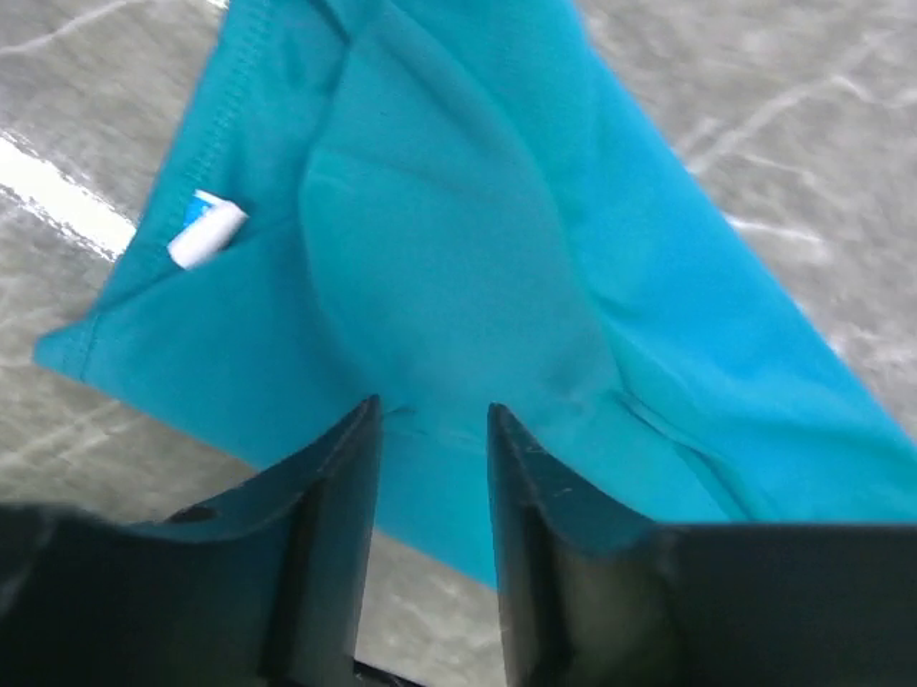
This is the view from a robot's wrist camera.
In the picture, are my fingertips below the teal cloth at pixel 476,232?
yes
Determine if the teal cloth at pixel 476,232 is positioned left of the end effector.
no
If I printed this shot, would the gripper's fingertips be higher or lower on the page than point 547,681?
higher
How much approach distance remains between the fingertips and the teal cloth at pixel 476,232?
about 8.4 centimetres
